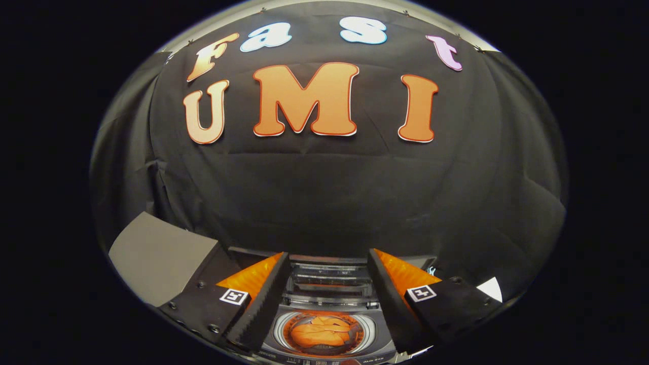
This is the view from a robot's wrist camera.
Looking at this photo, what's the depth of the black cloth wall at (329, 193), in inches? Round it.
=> 25 inches
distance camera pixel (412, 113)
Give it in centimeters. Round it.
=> 49 centimeters
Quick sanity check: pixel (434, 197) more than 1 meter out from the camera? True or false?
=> False
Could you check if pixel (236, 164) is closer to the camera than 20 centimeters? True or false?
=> False
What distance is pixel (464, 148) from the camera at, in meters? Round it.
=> 0.53 meters
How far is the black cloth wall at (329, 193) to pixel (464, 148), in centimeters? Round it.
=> 65 centimeters
